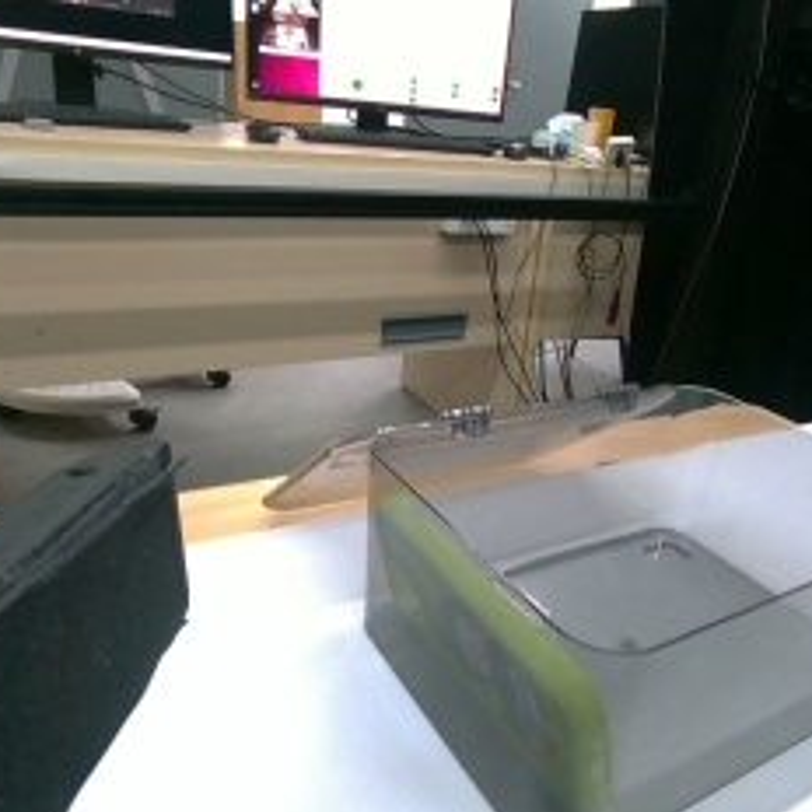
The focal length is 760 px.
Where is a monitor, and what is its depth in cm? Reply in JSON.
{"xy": [369, 57], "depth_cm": 169.6}
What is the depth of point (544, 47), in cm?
330.2
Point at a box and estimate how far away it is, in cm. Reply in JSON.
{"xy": [638, 621], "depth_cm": 39.6}
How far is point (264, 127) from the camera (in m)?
1.44
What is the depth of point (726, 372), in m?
1.66
